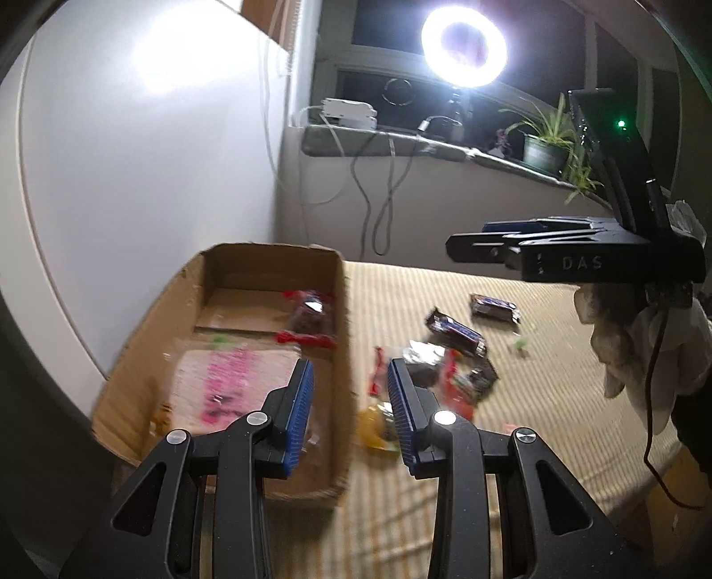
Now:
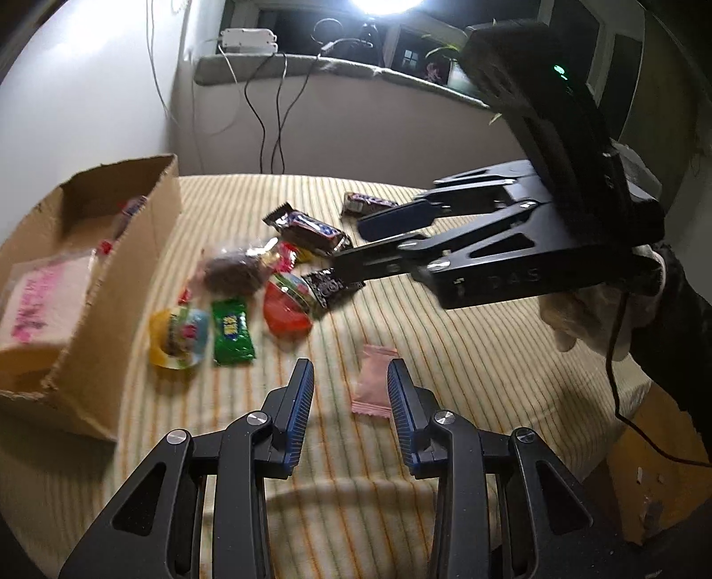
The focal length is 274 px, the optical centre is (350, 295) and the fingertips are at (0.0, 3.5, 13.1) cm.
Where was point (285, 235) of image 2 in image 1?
[441, 338]
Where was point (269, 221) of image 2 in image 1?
[427, 324]
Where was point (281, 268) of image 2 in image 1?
[451, 370]
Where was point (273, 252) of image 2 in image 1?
[444, 357]
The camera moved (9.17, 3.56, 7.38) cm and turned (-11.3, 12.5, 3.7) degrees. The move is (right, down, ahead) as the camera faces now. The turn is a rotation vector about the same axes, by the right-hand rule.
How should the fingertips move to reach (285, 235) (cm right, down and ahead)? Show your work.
Same point in image 1: (441, 338)
Lens distortion: too large to triangulate
Depth ≈ 23.2 cm
Right of the camera ≈ -5.7 cm
Down from the camera ≈ -5.2 cm
From the fingertips = (right, down, depth) − fingertips = (-5.7, -5.2, 23.2) − (0.0, 3.5, 13.1) = (-5.7, -8.7, 10.1) cm
Between the fingers? no
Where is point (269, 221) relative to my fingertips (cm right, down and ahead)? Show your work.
Same point in image 1: (427, 324)
Lens distortion: too large to triangulate
Depth ≈ 22.7 cm
Right of the camera ≈ -7.1 cm
Down from the camera ≈ -6.5 cm
From the fingertips = (right, down, depth) − fingertips = (-7.1, -6.5, 22.7) − (0.0, 3.5, 13.1) = (-7.1, -10.0, 9.6) cm
Between the fingers? no
